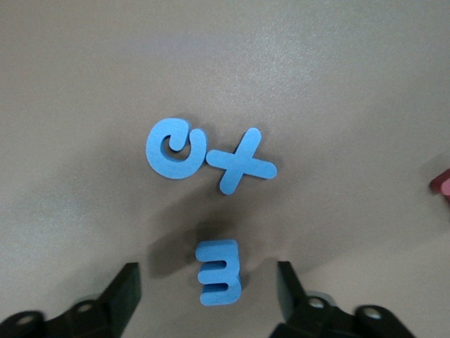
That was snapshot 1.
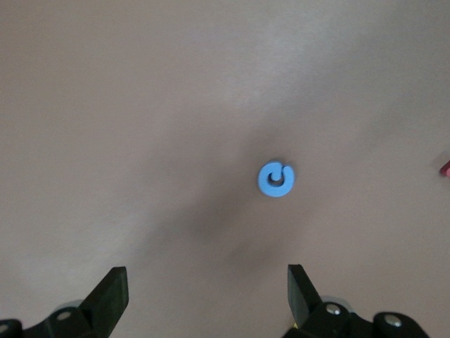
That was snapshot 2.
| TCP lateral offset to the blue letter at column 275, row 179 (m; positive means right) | 0.056 |
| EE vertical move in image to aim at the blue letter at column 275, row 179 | up |
